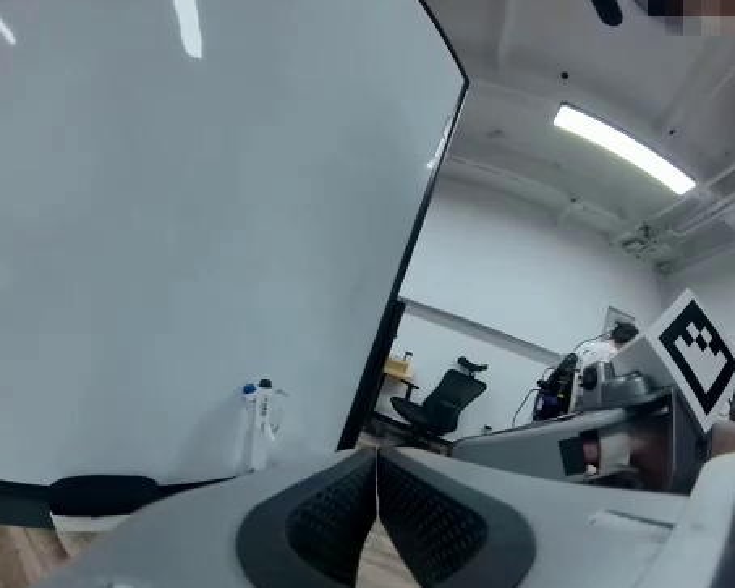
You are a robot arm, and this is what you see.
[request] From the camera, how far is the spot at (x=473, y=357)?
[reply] about 8.6 ft
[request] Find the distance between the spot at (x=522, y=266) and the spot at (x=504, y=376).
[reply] about 4.4 ft
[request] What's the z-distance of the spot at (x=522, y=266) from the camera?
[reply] about 8.7 ft
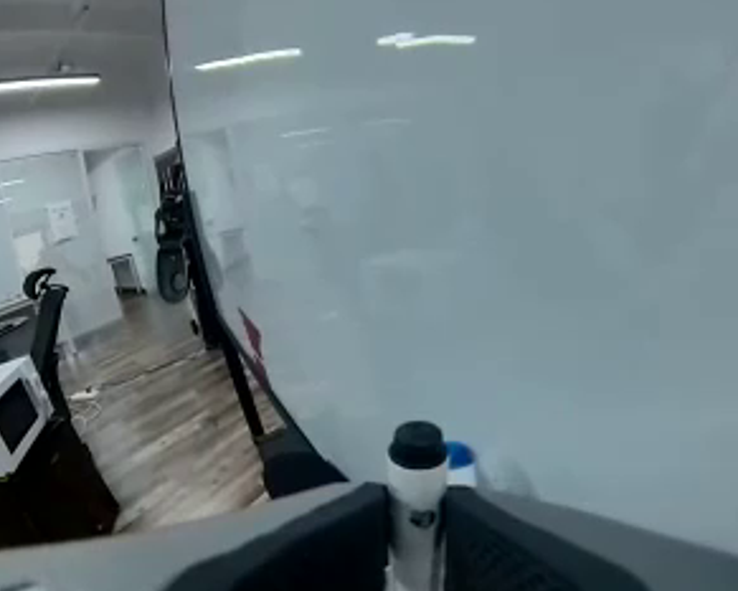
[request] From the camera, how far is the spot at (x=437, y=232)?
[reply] about 0.4 ft
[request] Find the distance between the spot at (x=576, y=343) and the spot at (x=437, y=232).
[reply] about 0.2 ft
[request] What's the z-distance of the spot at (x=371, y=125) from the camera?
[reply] about 0.4 ft
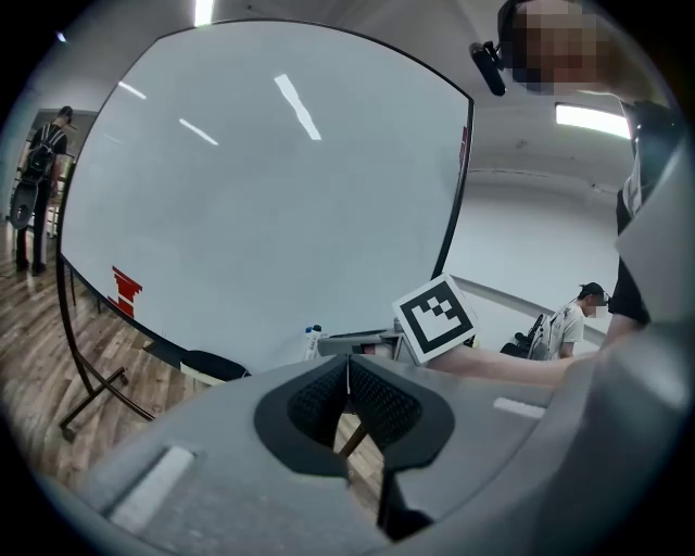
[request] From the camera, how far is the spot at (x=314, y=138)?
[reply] about 0.8 ft
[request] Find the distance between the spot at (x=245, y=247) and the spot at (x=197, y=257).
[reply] about 0.3 ft
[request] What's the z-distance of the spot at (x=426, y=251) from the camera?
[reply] about 1.0 ft
